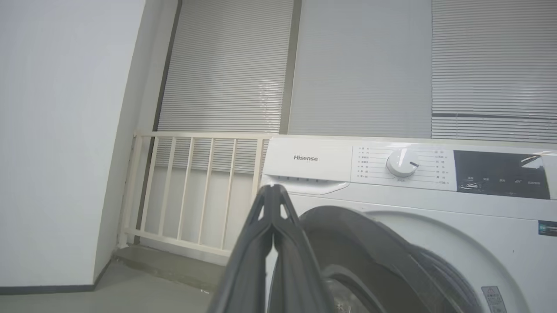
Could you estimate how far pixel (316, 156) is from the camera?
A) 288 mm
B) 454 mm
B)
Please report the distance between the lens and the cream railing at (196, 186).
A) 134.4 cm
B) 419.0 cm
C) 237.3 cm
A)
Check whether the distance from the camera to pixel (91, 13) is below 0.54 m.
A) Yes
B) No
B)
